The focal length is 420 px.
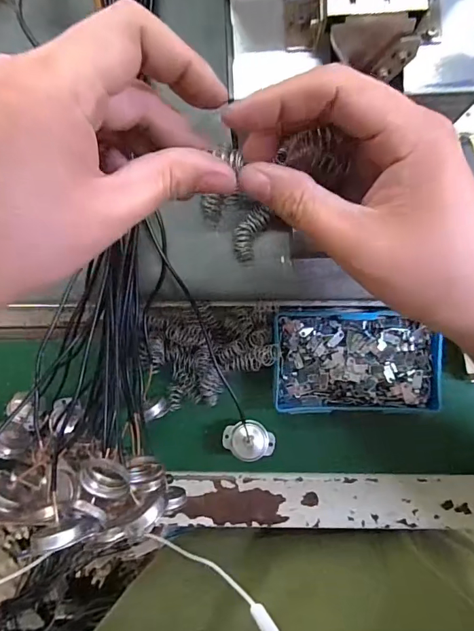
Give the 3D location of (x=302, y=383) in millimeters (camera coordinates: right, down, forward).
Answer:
(48, 50, 308)

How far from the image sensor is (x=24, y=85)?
0.126 metres

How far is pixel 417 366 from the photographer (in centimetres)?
29.8

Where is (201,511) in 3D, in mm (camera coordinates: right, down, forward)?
(-27, 149, 319)

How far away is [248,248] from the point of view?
0.283 metres

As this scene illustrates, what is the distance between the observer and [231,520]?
31.8 cm

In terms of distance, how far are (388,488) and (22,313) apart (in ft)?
1.012

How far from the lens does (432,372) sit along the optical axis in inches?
11.57

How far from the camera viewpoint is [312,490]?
31.5cm

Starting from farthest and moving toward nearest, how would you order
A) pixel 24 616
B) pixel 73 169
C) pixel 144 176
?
pixel 24 616, pixel 144 176, pixel 73 169

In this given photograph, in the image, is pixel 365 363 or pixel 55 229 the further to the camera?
pixel 365 363

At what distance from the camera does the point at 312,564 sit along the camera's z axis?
1.038ft

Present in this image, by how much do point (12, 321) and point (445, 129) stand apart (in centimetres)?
31.3

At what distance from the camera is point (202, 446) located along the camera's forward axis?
0.319 metres

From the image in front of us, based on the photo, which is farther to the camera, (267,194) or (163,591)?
(163,591)

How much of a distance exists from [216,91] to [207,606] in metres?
0.326

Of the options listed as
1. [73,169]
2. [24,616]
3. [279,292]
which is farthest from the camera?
[24,616]

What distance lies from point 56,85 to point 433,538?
0.392 meters

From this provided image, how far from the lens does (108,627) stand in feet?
0.869

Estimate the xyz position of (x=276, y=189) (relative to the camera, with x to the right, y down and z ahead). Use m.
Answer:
(0.016, -0.052, 0.173)

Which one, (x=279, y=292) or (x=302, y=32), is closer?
(x=302, y=32)

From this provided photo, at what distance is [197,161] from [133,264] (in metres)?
0.132

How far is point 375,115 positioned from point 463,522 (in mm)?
298
